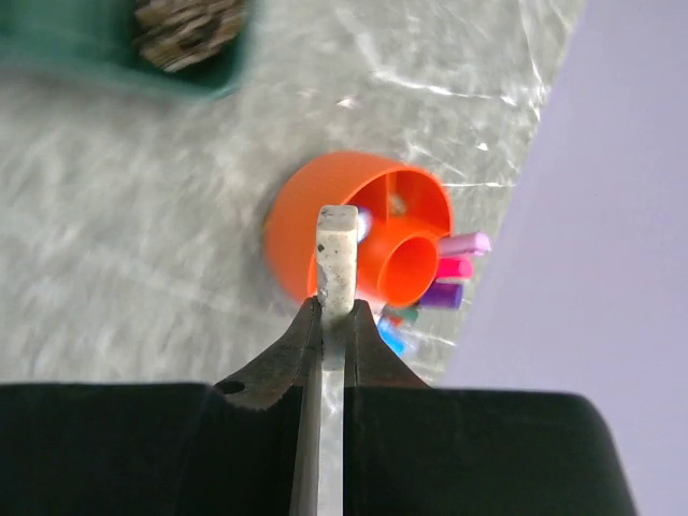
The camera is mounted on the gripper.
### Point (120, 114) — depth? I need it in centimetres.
Roughly 28.1 centimetres from the viewpoint.

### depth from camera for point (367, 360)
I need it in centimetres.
Looks like 8.9 centimetres.

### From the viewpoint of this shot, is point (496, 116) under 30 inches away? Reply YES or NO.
YES.

